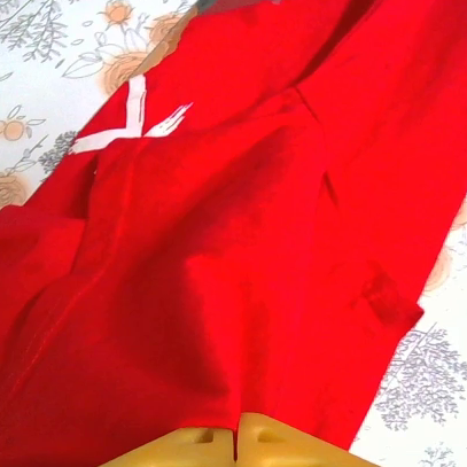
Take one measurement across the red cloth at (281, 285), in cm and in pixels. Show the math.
Real size ≈ 18.0 cm
Edges: (114, 142), (382, 372)
Size in the image = √((382 − 114)² + (372 − 142)²) = 353 px
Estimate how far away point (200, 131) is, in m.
0.236
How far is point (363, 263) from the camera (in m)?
0.232
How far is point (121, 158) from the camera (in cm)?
22.7
